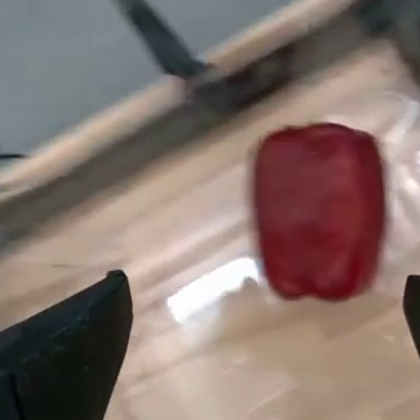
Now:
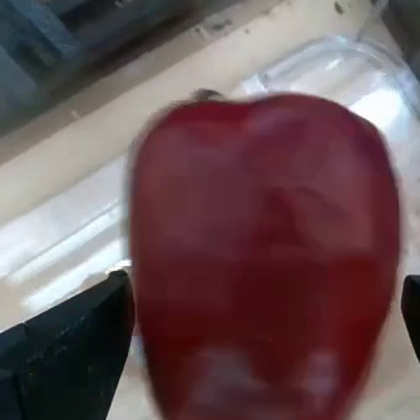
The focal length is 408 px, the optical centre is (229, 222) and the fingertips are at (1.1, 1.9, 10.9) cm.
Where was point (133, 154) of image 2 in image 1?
[258, 156]
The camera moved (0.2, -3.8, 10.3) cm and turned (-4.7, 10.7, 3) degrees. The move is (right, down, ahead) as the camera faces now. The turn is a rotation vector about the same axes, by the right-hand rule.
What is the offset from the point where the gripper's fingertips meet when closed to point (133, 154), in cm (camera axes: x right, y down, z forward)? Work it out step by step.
Match in image 1: (258, 156)
Lens distortion: small
Corrected for the turn = (258, 156) rotated by (4.7, -10.7, -3) degrees = (177, 121)
Disparity in x = 177 - 133 = 44 px
Pixels from centre = 177 - 229 = -52 px
Depth = (focal length * move right - pixels from centre * move ahead) / disparity = (408 * 0.2 - (-52) * 10.3) / 44 = (81.6 - (-535.6)) / 44 = 617.2 / 44 = 14.0 cm
Right of the camera = (x - centre x) * depth / focal length = (133 - 229) * 14.0 / 408 = -3.3 cm
Down from the camera = (y - centre y) * depth / focal length = (154 - 222) * 14.0 / 408 = -2.3 cm
Offset = (right, down, depth) - fingertips = (-3.3, -2.3, 14.0) - (1.1, 1.9, 10.9) = (-4.4, -4.2, 3.1) cm
Is that point where the fingertips would close? no
